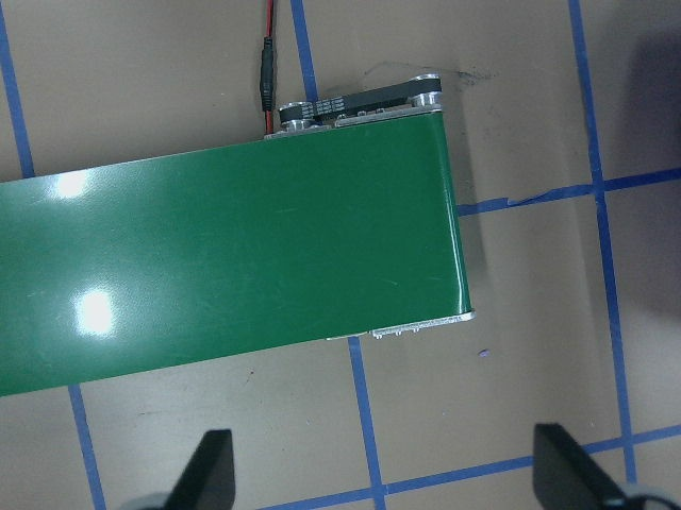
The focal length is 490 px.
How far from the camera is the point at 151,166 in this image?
350mm

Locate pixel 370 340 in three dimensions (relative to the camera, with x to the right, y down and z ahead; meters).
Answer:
(0.021, 0.079, 0.436)

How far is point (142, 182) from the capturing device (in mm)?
351

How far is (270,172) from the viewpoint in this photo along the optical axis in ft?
1.17

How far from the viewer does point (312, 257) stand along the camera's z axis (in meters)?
0.36

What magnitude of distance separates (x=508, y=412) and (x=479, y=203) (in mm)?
194

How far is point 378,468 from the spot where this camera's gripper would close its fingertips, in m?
0.32

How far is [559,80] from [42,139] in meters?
0.44

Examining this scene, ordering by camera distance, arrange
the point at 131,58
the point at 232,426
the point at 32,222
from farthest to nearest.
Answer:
the point at 232,426 → the point at 131,58 → the point at 32,222

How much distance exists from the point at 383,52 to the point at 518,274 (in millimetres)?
227

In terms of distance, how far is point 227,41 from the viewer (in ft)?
1.34

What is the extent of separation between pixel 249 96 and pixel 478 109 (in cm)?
19.6

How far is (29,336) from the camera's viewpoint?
35.2 centimetres

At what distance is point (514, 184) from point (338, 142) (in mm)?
173

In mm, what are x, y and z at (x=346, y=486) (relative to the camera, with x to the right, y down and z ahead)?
(-1, 213, 446)

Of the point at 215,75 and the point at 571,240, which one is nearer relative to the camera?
the point at 215,75

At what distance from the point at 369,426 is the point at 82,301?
260 mm

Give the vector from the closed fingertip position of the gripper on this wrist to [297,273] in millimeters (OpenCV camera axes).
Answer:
(-47, -44, 202)

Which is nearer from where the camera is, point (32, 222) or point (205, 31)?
point (32, 222)

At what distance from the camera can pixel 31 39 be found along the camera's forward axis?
1.310ft

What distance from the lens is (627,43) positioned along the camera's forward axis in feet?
1.41

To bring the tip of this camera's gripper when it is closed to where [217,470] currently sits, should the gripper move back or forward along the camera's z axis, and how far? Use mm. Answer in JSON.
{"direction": "back", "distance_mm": 33}

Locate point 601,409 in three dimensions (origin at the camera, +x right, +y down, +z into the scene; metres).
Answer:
(0.237, 0.147, 0.456)

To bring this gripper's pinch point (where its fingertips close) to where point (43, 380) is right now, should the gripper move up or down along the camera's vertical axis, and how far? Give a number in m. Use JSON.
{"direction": "down", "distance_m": 0.033}

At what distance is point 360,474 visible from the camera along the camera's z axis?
44.6 centimetres

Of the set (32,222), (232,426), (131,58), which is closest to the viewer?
(32,222)

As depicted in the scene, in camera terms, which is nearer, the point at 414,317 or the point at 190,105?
the point at 414,317
